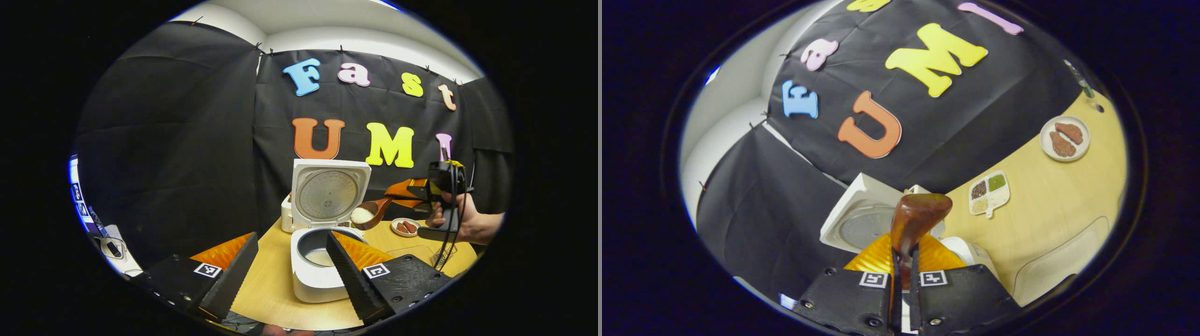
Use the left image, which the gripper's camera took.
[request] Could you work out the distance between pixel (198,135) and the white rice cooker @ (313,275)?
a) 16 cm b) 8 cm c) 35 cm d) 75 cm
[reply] d
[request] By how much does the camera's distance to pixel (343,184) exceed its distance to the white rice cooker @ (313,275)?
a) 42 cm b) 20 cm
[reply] b
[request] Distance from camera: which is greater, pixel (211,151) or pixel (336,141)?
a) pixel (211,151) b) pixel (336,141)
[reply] b
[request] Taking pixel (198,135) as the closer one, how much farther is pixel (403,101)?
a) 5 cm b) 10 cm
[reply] b
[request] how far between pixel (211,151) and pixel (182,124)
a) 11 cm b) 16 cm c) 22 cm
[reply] c
